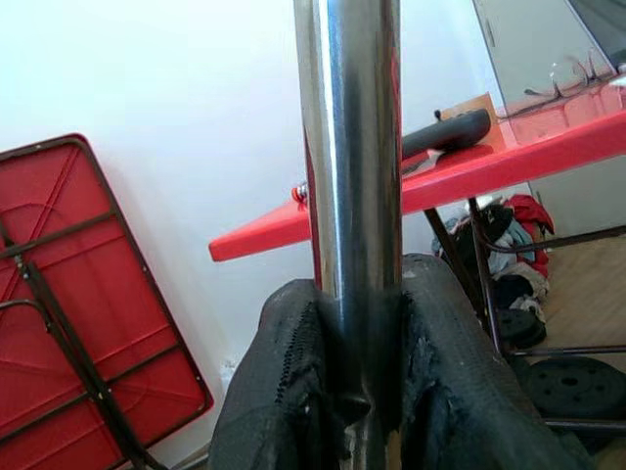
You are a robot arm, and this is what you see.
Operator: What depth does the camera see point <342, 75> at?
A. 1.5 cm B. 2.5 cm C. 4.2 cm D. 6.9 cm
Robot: D
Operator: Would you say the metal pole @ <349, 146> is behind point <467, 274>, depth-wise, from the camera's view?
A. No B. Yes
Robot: A
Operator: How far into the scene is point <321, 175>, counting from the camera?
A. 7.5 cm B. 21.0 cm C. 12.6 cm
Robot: A
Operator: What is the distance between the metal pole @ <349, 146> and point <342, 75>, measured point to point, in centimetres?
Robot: 1.2 cm
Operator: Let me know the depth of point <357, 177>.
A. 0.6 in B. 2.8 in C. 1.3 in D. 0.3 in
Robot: B
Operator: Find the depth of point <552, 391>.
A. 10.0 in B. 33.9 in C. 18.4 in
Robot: B
